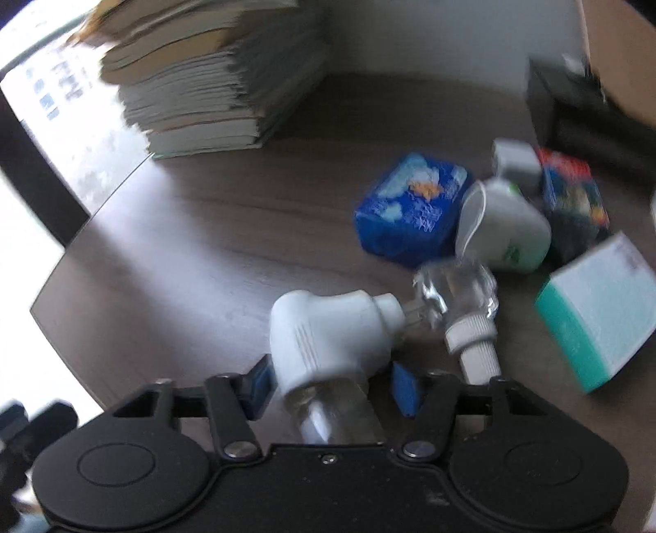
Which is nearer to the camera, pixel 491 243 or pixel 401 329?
pixel 401 329

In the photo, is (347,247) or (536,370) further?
(347,247)

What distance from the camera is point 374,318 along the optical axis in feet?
0.401

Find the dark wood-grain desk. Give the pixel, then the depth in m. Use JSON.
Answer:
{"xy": [213, 245], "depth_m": 0.246}

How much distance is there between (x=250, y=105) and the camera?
28.2 centimetres

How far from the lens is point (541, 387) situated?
138 millimetres

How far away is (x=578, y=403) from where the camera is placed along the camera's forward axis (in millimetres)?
125

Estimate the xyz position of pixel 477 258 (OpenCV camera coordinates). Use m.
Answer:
(0.087, -0.017, 0.165)

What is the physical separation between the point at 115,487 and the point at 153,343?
0.619ft

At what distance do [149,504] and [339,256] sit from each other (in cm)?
19.2

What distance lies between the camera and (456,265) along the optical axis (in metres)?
0.163

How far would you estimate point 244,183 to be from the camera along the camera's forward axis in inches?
11.41

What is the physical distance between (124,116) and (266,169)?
0.253 metres

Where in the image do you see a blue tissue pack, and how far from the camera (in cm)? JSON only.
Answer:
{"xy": [410, 209], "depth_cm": 18.5}

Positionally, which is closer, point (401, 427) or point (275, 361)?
point (275, 361)

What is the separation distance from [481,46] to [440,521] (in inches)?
21.30

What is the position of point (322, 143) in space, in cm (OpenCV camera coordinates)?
(-0.8, -15.8, 31.0)

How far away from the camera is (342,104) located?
36.7 cm

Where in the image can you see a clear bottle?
[328,340]

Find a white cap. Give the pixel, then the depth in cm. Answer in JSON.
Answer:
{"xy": [471, 333], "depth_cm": 14.0}

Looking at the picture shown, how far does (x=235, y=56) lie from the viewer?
0.230 metres
